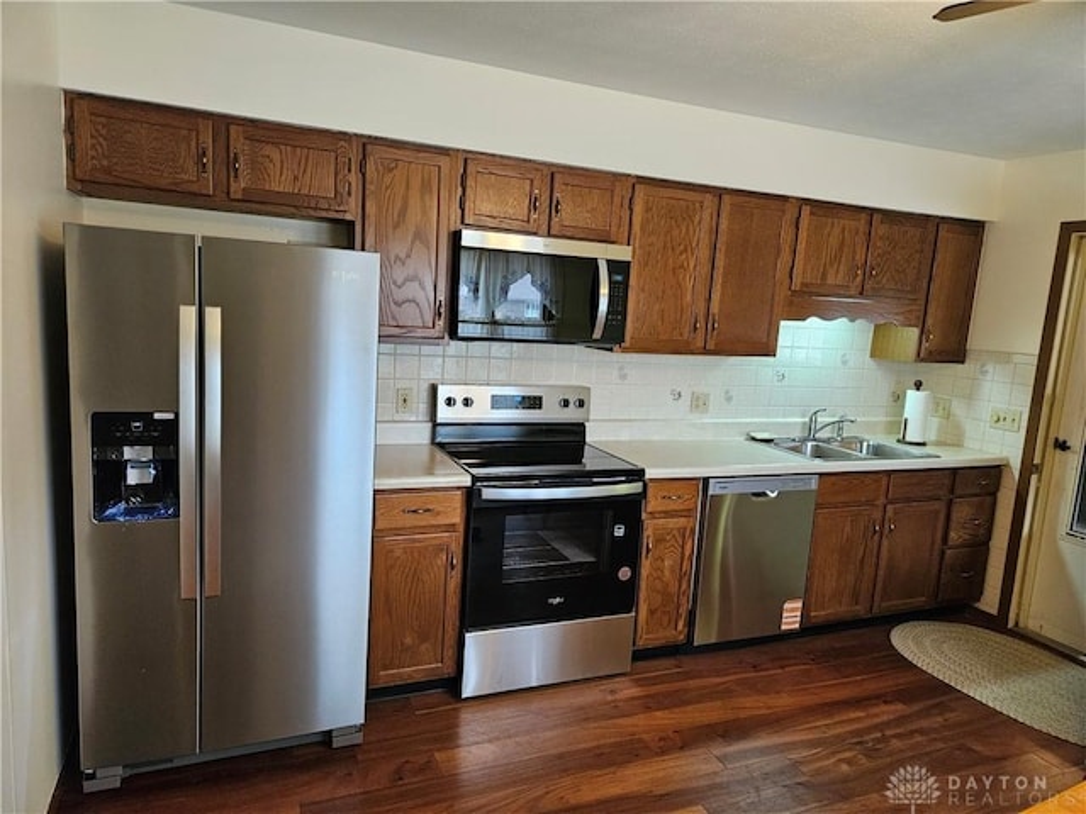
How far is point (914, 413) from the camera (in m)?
3.916
